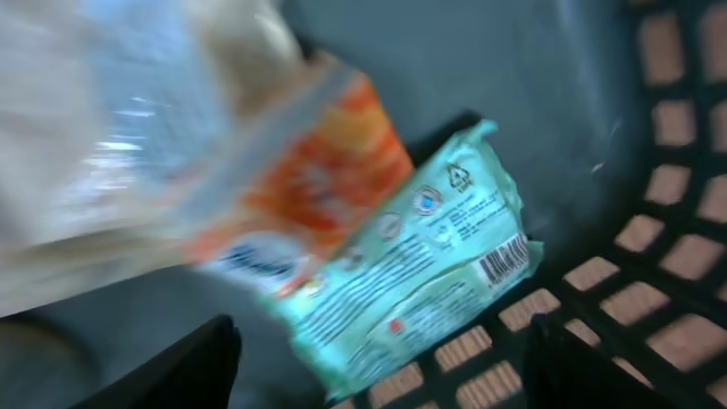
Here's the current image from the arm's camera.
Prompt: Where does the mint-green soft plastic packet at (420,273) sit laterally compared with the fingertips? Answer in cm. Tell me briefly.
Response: Probably 2.3 cm to the right.

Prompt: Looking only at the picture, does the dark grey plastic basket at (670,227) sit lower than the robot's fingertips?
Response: No.

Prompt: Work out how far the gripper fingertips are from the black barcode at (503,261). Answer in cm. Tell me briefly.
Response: The fingertips are 8.8 cm from the black barcode at (503,261).

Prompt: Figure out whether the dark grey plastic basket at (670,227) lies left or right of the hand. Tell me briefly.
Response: Right, I think.

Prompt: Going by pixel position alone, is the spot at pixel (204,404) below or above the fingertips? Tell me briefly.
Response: The spot at pixel (204,404) appears below the fingertips in the image.

